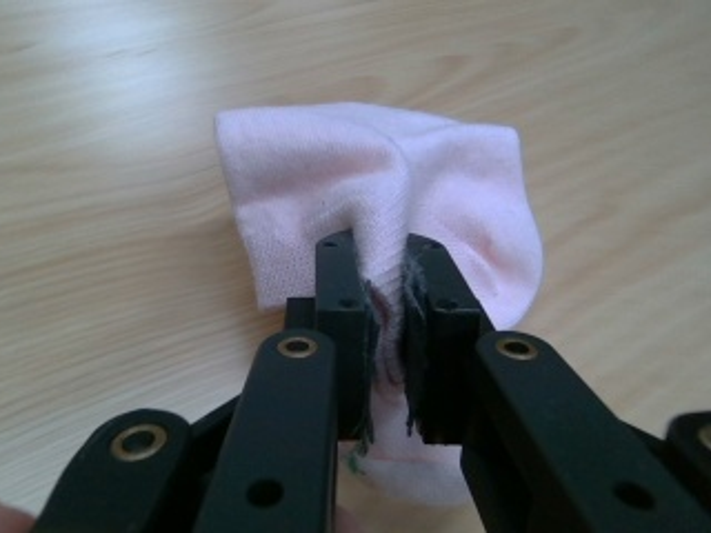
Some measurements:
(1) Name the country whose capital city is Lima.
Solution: Peru
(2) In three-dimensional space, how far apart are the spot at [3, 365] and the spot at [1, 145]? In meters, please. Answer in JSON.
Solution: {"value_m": 0.074}
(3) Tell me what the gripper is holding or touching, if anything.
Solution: The gripper is holding a pale pink piece of fabric that looks like a sock.
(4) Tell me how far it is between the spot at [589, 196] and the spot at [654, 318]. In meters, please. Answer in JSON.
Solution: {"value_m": 0.052}
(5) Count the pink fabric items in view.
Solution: There is one pink fabric item.
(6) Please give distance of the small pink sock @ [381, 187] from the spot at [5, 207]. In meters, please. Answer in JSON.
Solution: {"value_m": 0.108}
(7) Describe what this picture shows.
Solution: A black gripper is pinching a pale pink piece of fabric that looks like a small sock, above a light wood-grain surface.
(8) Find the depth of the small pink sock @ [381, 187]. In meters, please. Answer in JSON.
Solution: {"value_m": 0.103}
